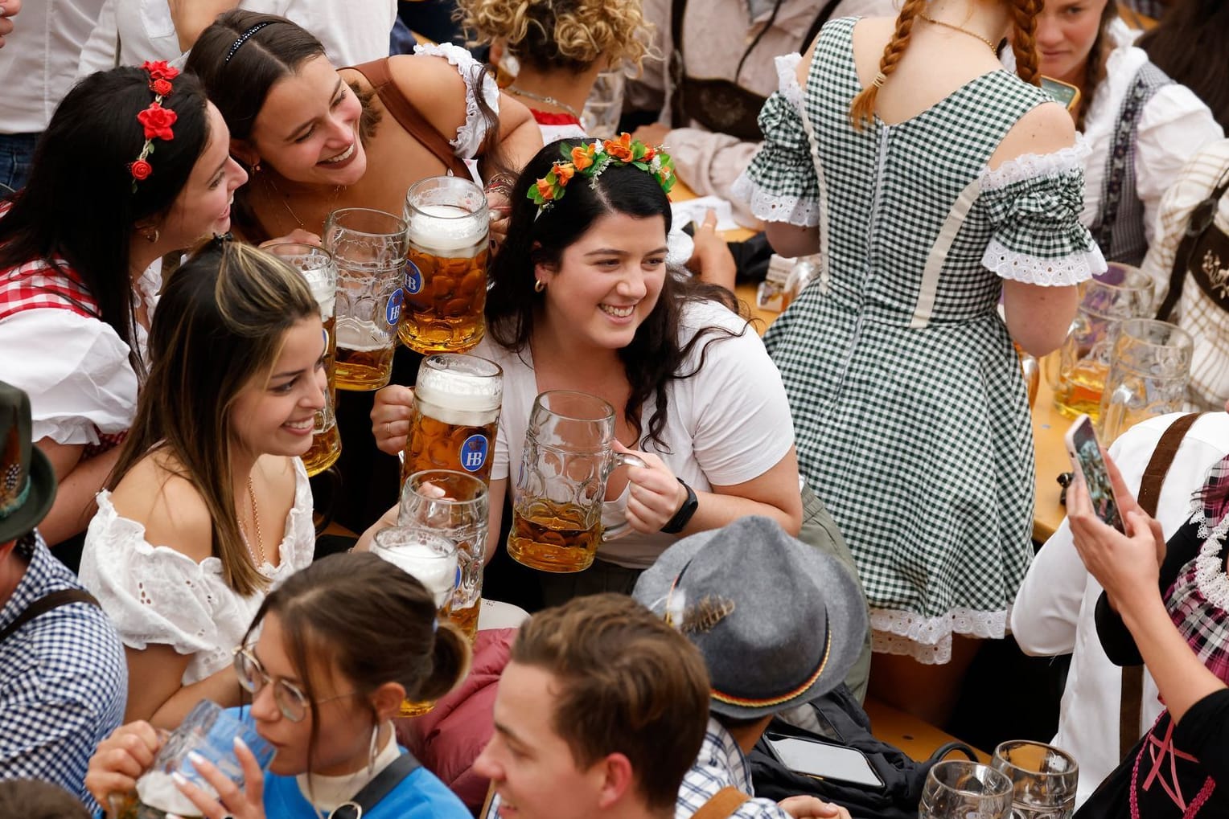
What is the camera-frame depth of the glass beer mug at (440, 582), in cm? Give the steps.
Opposite edges: (391, 526), (427, 713)
True size across the view ~ 22.0 cm
Size in the image = sqrt((427 - 391)**2 + (713 - 526)**2) = 190 px
Focal length ~ 3040 px
Depth = focal length * true size / size in the image = 3040 * 22.0 / 190 = 352.0 cm
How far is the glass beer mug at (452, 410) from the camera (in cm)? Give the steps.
Opposite edges: (453, 353), (454, 471)
True size across the view ~ 14.6 cm
Size in the image = sqrt((454 - 453)**2 + (471 - 353)**2) = 118 px
Depth = focal length * true size / size in the image = 3040 * 14.6 / 118 = 376.1 cm
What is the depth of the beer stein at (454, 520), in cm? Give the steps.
Opposite edges: (466, 473), (451, 622)
True size across the view ~ 17.9 cm
Size in the image = sqrt((466 - 451)**2 + (622 - 473)**2) = 150 px
Depth = focal length * true size / size in the image = 3040 * 17.9 / 150 = 362.8 cm
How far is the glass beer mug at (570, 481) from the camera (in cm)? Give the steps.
Opposite edges: (585, 393), (545, 572)
True size across the view ~ 22.9 cm
Size in the image = sqrt((585 - 545)**2 + (572 - 393)**2) = 183 px
Depth = focal length * true size / size in the image = 3040 * 22.9 / 183 = 380.4 cm
